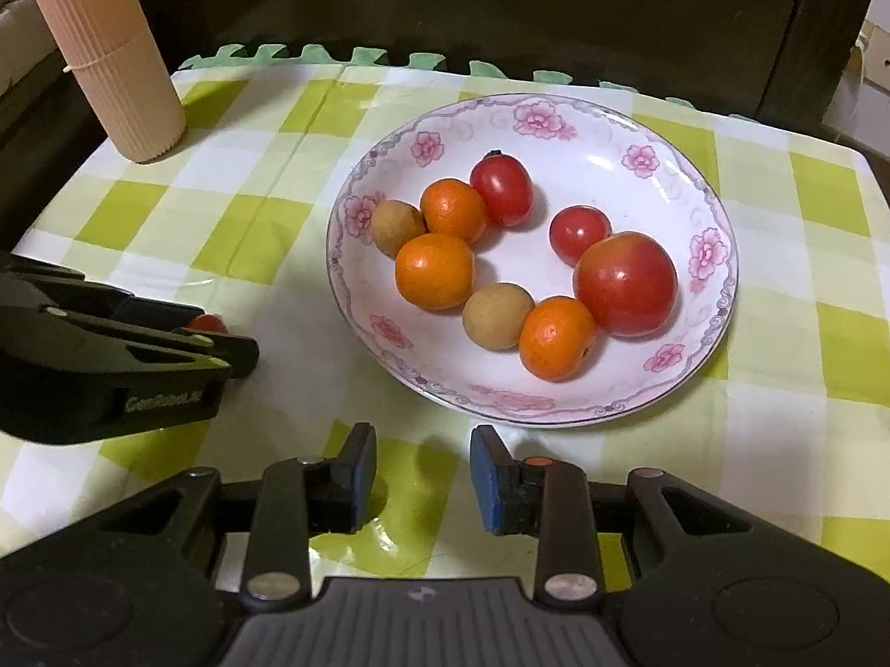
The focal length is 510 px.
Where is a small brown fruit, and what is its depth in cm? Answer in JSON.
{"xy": [493, 315], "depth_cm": 19.7}
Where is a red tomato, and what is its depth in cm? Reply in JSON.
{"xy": [625, 278], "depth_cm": 18.2}
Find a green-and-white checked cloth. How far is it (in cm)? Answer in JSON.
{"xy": [806, 422], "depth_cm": 18.1}
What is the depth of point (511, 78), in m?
0.332
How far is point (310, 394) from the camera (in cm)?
22.0
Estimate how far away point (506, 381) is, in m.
0.201
